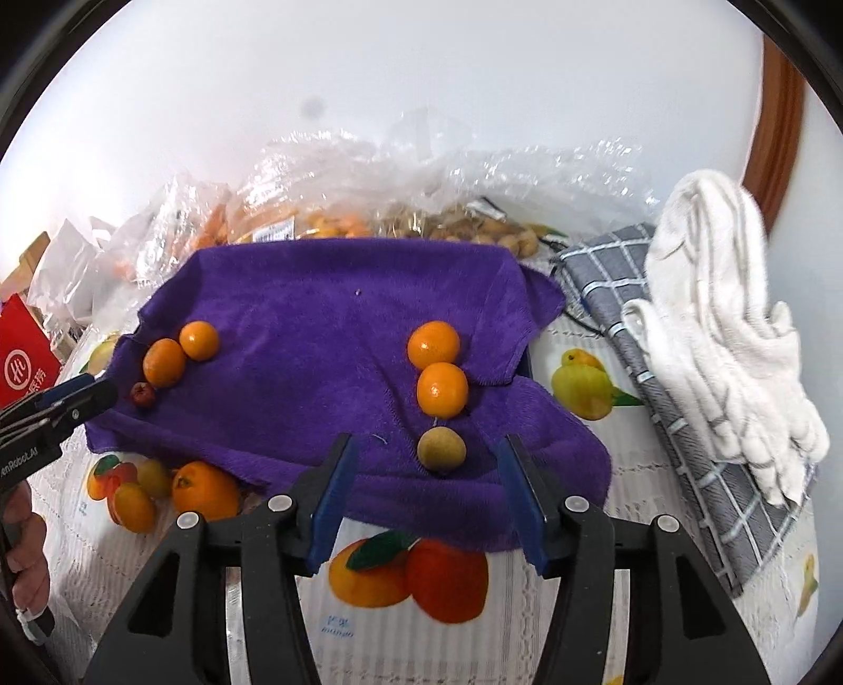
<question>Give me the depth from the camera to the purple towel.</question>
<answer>0.247m</answer>
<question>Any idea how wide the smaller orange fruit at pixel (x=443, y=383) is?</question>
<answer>0.029m</answer>
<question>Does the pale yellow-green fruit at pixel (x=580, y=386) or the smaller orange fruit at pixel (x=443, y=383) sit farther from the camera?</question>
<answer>the pale yellow-green fruit</answer>
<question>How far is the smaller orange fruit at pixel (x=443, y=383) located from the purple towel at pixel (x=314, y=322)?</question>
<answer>0.126m</answer>
